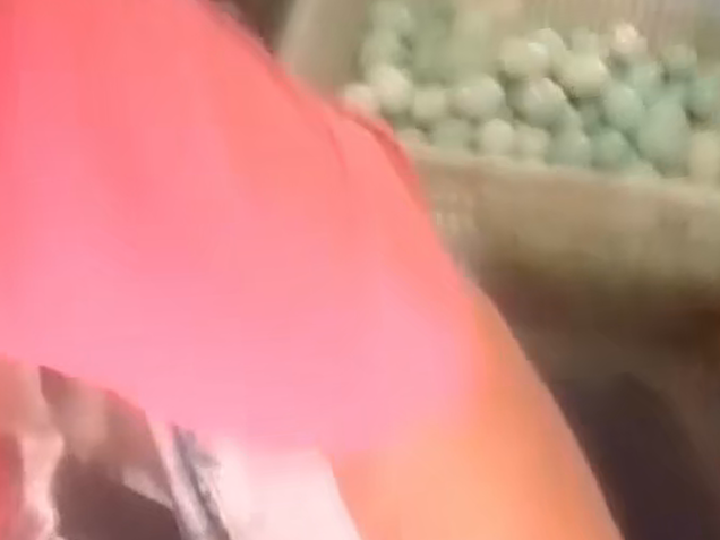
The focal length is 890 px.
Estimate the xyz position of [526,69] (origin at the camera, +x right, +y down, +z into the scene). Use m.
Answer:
(0.157, -0.187, 0.814)

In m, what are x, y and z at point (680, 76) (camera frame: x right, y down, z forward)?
(0.322, -0.194, 0.860)

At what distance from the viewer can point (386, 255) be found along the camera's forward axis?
24.9cm

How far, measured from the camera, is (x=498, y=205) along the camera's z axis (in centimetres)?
67.3

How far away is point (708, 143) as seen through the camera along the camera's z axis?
834 millimetres

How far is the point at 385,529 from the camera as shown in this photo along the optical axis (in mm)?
282

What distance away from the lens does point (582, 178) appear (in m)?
0.645

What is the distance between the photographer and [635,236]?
26.02 inches

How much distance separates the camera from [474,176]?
0.661 meters

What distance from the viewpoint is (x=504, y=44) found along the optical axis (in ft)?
2.669

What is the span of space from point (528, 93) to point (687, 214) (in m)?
0.233

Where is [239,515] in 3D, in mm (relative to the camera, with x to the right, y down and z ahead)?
(-52, 109, 400)

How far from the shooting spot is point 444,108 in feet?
2.648
